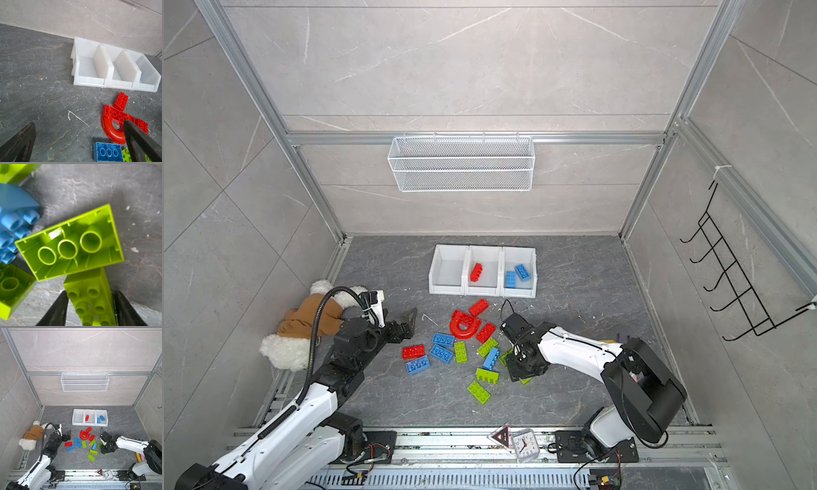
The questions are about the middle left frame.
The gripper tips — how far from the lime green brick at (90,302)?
20 mm.

